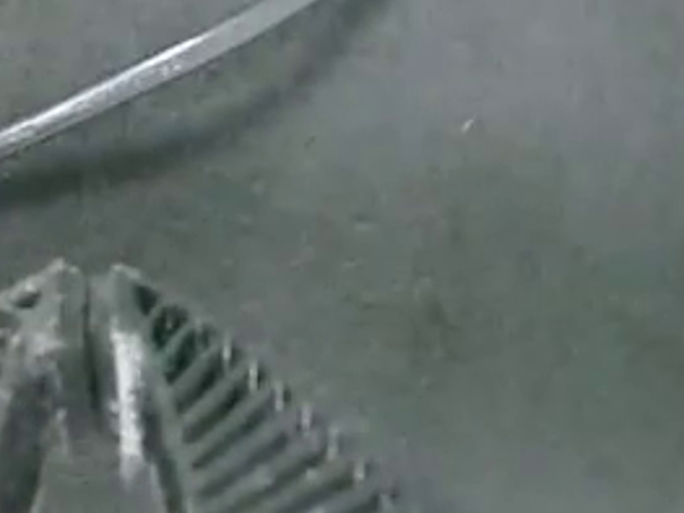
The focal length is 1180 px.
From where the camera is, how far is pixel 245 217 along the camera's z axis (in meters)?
0.206

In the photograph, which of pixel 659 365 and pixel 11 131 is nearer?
pixel 11 131

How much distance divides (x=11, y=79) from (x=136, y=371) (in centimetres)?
9.6

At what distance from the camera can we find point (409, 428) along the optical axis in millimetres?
216

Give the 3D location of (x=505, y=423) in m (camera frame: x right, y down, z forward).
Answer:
(0.028, 0.029, 0.220)

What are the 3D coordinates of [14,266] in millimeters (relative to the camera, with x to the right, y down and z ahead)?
(-56, 2, 198)

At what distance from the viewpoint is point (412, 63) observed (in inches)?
8.27

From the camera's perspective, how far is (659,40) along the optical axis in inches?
8.64

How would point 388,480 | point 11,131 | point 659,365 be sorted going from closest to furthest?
point 388,480 < point 11,131 < point 659,365

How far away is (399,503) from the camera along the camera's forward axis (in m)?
0.097

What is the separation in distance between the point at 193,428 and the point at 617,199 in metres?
0.133

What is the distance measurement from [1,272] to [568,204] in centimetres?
10.1

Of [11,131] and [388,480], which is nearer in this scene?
[388,480]

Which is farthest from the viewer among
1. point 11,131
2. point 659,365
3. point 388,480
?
point 659,365

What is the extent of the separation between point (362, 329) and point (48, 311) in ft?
0.328

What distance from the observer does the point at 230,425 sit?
10.5 centimetres

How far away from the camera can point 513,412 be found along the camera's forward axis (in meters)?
0.220

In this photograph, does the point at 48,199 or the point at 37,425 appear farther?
the point at 48,199

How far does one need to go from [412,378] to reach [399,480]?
0.116m

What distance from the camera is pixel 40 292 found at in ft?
0.399

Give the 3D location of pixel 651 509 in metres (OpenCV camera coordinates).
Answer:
(0.054, 0.045, 0.227)

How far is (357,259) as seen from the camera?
21.1cm

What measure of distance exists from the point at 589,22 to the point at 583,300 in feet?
0.163
